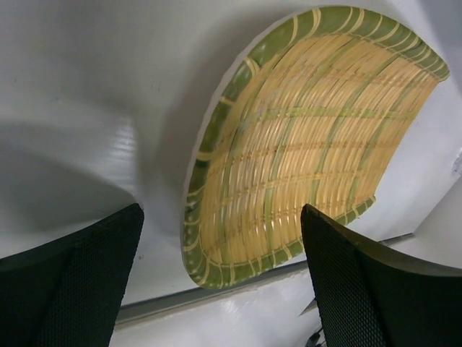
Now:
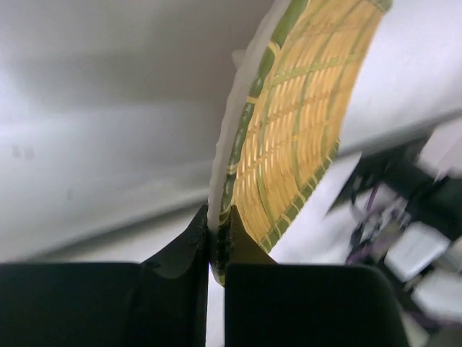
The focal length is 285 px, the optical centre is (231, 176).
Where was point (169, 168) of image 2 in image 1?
hidden
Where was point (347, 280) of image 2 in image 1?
on the gripper
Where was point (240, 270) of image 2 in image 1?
on the gripper
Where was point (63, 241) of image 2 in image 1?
hidden
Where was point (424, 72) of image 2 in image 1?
[393, 204]
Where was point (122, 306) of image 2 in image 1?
on the gripper
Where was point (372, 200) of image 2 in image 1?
hidden
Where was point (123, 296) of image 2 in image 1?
on the gripper
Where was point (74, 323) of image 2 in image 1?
on the gripper
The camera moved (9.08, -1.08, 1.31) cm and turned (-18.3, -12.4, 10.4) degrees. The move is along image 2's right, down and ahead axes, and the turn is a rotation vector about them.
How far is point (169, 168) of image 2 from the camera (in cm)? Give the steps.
In image 1: hidden, so can't triangulate
Depth by eye ≈ 20.9 cm
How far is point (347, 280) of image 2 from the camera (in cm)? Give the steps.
In image 1: it moves with the camera, so can't triangulate
Depth by eye ≈ 3.2 cm
